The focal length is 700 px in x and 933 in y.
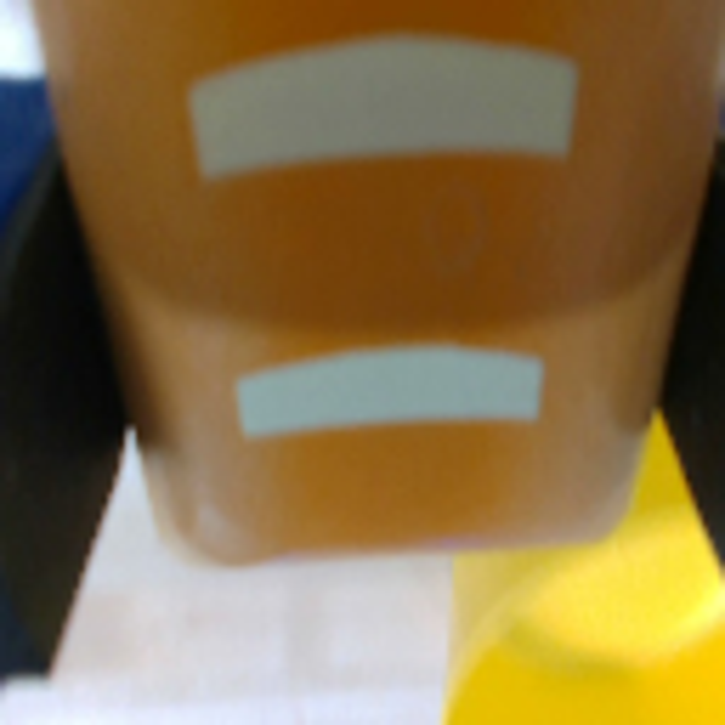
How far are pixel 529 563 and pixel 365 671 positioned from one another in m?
0.099

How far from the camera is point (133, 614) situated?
0.216 meters

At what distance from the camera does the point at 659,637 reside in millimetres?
220

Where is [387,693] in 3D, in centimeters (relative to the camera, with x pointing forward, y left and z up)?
(23.9, -0.8, -8.5)

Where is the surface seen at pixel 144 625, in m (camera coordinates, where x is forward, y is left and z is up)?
(0.219, 0.068, -0.062)

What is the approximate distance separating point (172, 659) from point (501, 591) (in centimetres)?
12.3

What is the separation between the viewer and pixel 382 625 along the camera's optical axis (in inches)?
8.72

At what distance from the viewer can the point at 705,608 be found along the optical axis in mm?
214

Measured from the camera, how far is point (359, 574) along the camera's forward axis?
209mm

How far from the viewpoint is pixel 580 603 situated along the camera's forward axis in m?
0.211

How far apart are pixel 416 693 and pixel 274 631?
0.054 m

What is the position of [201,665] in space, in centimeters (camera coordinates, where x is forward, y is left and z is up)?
(23.0, 5.3, -7.4)

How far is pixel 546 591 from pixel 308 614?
7.2cm

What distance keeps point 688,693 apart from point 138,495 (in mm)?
177

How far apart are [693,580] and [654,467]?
77 mm

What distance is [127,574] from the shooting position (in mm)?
207

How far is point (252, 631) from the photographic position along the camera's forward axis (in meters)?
0.222

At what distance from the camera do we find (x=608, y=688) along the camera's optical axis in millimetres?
229
